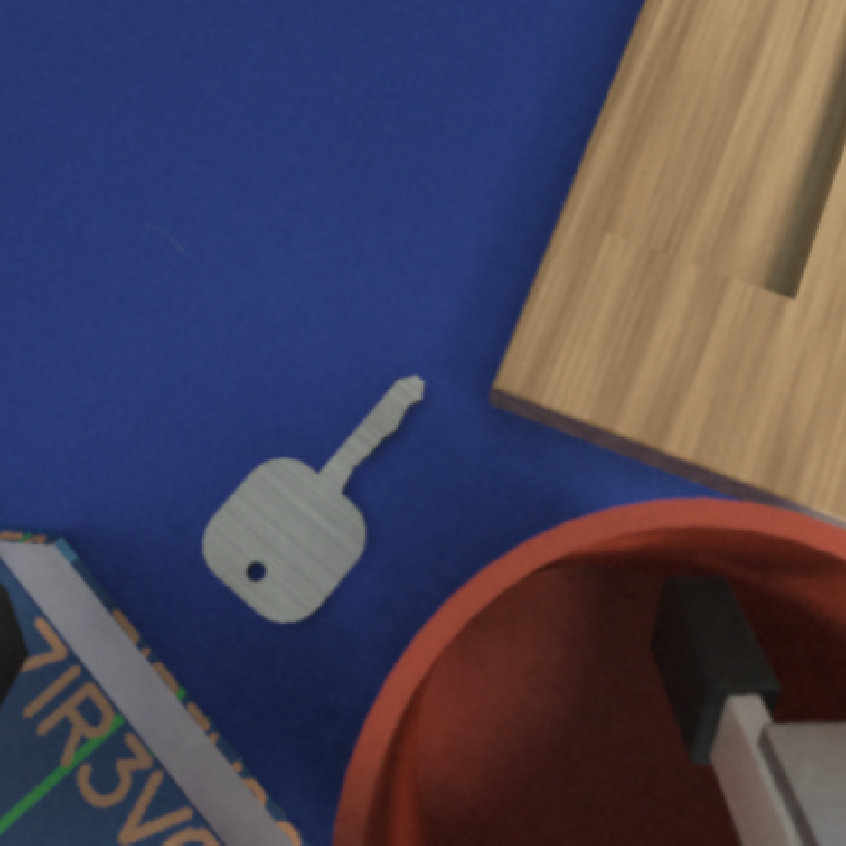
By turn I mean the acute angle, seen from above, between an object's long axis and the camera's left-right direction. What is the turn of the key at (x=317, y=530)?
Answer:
50 deg
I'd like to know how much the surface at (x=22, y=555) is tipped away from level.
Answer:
90 deg
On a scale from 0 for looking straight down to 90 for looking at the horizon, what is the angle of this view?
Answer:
11 deg
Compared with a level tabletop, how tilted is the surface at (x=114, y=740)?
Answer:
0 deg
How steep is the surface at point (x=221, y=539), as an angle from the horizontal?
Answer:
0 deg
